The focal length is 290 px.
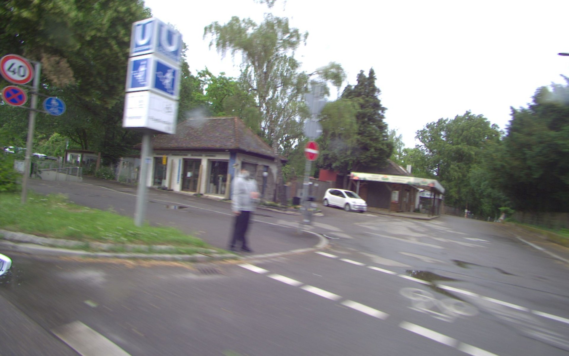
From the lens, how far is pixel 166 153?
2226cm

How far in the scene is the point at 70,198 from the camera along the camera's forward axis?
10211 millimetres

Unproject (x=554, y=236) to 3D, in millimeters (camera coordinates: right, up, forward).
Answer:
(15314, -2794, 16667)

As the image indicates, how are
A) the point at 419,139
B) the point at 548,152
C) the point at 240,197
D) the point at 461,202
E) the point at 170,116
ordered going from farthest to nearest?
1. the point at 419,139
2. the point at 461,202
3. the point at 548,152
4. the point at 170,116
5. the point at 240,197

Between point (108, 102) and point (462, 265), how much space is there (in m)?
13.0

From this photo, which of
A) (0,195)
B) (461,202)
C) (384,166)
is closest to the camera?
(0,195)

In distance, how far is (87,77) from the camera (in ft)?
33.2

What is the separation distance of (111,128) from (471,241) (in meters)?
26.6

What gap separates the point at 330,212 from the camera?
19.0m

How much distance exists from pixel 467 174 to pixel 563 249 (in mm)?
42672

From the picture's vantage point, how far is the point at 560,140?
52.8 ft

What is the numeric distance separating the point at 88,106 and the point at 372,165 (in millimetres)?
25482

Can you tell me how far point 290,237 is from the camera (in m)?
8.56

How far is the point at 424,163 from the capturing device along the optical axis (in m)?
55.4

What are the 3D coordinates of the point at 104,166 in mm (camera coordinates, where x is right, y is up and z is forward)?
(-17458, 1779, 28189)

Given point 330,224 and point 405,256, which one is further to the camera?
point 330,224

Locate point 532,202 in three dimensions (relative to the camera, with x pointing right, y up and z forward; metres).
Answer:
(25.74, -1.69, 30.43)

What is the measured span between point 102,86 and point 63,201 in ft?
14.7

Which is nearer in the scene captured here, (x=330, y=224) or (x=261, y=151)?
(x=330, y=224)

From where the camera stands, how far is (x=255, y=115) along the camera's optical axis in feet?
47.0

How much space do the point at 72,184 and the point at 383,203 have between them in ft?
75.5

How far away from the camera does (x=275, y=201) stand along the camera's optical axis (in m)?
18.3

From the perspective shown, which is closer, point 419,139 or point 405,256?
point 405,256
